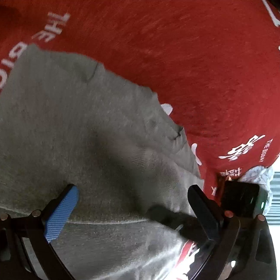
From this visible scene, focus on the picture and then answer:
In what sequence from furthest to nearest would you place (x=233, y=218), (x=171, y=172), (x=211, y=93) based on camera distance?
(x=171, y=172)
(x=211, y=93)
(x=233, y=218)

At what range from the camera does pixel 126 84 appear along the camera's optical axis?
193 millimetres

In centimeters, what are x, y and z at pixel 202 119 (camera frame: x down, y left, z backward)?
(-4.7, -14.2, -27.8)

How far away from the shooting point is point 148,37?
13.2 cm

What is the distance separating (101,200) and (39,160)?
0.255ft

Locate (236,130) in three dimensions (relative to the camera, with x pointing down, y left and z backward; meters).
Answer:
(-0.029, -0.260, -0.291)

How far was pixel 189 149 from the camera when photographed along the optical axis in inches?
13.60

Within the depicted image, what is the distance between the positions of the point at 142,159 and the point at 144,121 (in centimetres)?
6.1

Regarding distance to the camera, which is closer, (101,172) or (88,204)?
(88,204)

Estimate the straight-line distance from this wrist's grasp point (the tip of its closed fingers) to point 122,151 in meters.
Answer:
0.050

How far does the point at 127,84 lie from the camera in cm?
19.5

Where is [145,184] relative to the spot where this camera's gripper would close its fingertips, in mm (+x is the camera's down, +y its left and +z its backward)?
(26, -16, -63)

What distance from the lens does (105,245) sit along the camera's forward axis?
11.9 cm

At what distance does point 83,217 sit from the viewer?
0.111 meters

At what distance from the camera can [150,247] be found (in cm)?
17.5

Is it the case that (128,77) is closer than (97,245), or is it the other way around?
(97,245)

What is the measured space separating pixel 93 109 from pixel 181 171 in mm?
233

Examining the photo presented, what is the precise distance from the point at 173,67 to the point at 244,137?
0.332 m

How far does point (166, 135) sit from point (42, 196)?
0.236 m

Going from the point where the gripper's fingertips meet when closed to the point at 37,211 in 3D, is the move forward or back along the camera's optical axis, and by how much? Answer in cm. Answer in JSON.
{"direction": "back", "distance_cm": 6.9}

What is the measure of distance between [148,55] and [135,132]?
0.378 feet

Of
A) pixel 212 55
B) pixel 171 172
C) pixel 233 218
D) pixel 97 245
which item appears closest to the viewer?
pixel 233 218

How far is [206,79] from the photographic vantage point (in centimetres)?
18.1

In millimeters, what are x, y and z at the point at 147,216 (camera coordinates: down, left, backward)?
(114, -13, -176)

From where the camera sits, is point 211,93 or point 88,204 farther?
point 211,93

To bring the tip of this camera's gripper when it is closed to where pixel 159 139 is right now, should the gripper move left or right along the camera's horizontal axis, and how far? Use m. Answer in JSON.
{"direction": "right", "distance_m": 0.043}

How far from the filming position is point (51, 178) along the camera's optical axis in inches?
3.71
